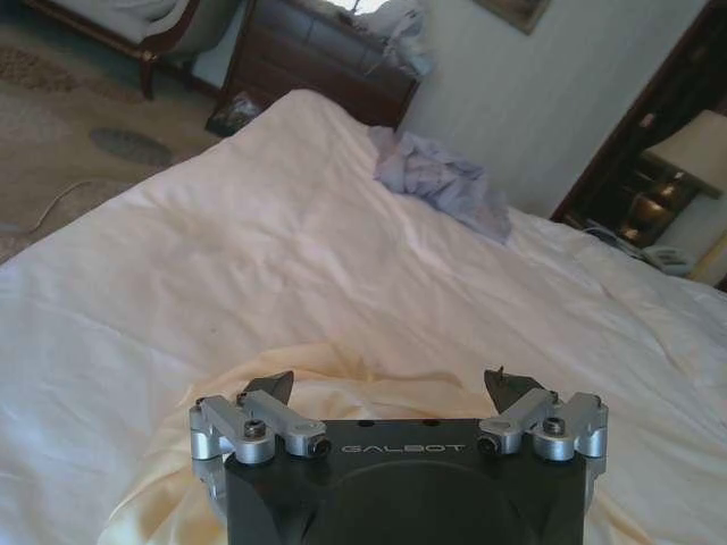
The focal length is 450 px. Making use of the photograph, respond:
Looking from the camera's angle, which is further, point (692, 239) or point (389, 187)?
point (692, 239)

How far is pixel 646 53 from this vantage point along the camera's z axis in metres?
3.190

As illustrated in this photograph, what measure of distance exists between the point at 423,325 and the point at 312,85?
265.8 cm

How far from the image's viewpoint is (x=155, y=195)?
55.0cm

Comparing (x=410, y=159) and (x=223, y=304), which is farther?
(x=410, y=159)

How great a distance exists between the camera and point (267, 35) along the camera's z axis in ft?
8.994

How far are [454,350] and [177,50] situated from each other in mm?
2787

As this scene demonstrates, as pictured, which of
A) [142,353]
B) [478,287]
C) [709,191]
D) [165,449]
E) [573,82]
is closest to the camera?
[165,449]

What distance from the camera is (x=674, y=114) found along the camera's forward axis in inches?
125.91

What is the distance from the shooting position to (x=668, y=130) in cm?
320.1

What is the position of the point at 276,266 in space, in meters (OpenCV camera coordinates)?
(-0.112, -0.015, 0.552)

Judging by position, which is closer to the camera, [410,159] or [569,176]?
[410,159]

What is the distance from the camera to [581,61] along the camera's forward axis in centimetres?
322.2

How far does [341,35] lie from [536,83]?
59.73 inches

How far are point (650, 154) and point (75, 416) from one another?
2.767 metres

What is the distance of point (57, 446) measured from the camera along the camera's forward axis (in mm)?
257

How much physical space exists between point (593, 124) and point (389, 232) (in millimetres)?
3298

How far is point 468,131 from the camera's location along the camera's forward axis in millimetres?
3468

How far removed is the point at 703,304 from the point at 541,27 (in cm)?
235.4

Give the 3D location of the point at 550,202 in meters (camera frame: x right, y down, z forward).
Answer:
(1.516, -0.628, 3.723)

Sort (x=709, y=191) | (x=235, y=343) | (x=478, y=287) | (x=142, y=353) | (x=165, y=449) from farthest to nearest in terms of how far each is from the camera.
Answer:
(x=709, y=191) → (x=478, y=287) → (x=235, y=343) → (x=142, y=353) → (x=165, y=449)

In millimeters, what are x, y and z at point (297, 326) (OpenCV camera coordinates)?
(-75, 51, 472)

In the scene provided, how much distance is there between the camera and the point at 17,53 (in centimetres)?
231.9
